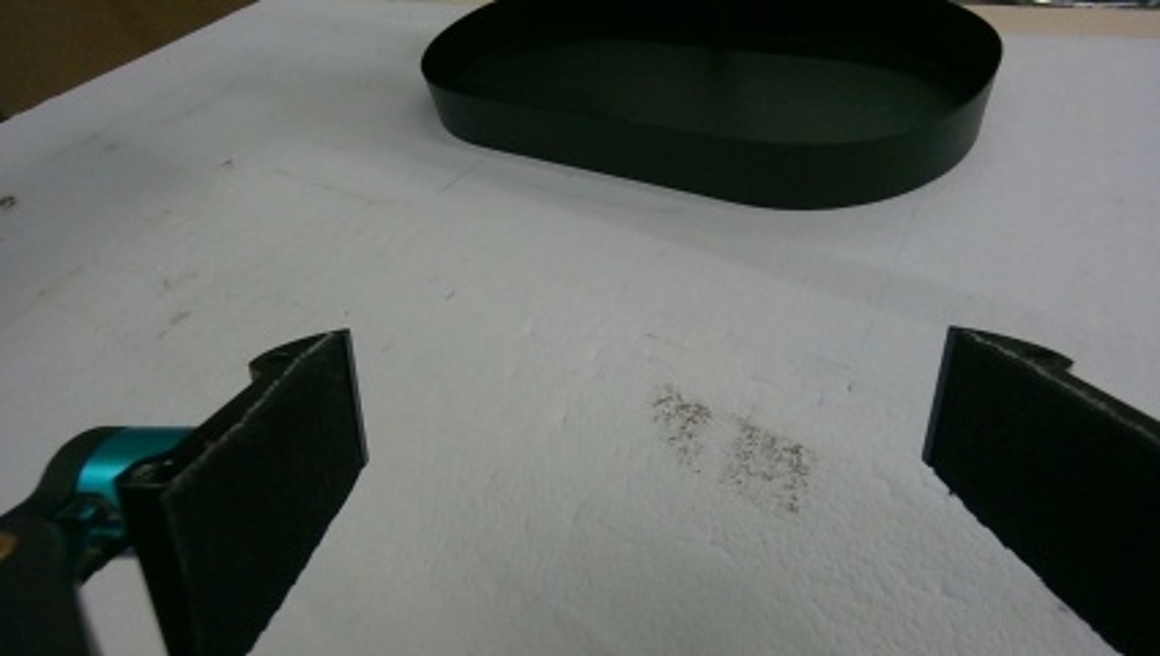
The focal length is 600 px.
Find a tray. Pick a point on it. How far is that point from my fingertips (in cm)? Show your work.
Where the fingertips would meet: at (626, 362), depth: about 11.2 cm
Tray: at (767, 170), depth: about 23.1 cm
Forward = object depth - fingertip depth = 23.1 - 11.2 = 11.9 cm
Right of the fingertips: about 6.4 cm
Down from the fingertips: about -6.8 cm
Total distance = sqrt(forward^2 + right^2 + down^2) = sqrt(11.9^2 + 6.4^2 + (-6.8)^2) = 15.1 cm
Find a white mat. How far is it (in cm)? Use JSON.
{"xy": [589, 411], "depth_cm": 18.8}
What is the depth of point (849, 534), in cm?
14.8
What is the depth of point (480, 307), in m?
0.231
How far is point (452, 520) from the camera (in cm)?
17.0
